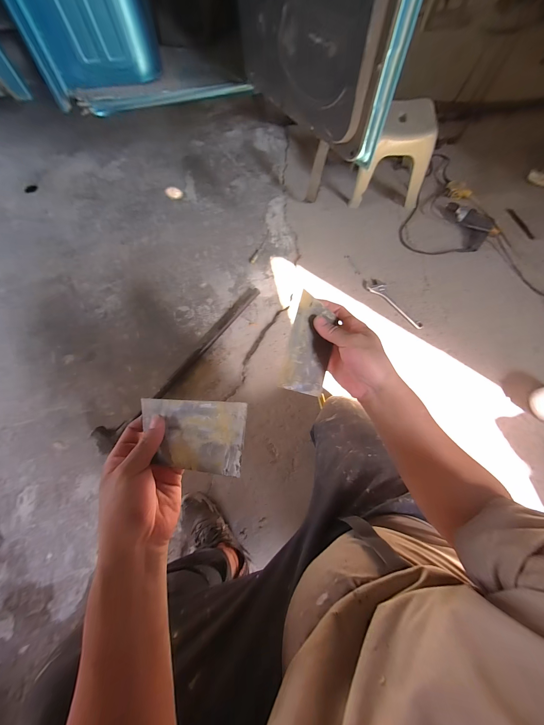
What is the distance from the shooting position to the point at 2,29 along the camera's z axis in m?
0.91

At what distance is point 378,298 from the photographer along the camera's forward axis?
3.550 feet

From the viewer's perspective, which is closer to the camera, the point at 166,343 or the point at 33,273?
the point at 166,343

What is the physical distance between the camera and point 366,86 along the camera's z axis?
0.58m

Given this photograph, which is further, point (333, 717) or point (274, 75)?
point (274, 75)

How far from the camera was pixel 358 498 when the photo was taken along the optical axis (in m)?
0.52

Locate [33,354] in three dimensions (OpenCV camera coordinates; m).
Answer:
(-0.993, -0.032, 1.033)

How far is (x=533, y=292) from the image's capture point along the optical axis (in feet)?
3.38

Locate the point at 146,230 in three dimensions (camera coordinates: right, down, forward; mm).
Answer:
(-648, -685, 1283)

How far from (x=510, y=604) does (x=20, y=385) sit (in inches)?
60.63

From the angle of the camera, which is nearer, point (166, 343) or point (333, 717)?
point (333, 717)

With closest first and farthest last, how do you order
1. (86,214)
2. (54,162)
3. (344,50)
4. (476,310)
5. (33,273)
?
(344,50) < (476,310) < (33,273) < (86,214) < (54,162)

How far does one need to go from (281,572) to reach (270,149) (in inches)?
77.04

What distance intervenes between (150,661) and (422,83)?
2.41 metres

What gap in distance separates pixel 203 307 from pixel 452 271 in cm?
111.1

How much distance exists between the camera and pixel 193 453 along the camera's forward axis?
271 millimetres

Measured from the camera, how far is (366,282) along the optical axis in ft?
3.64

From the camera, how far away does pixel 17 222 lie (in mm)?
1349

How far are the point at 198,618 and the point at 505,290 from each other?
1430 millimetres

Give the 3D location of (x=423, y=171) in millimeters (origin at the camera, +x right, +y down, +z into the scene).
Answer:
(671, -848, 1102)

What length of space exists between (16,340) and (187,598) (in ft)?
4.21

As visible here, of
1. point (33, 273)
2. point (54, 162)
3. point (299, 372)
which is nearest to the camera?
point (299, 372)

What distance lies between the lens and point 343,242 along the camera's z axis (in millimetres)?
1196
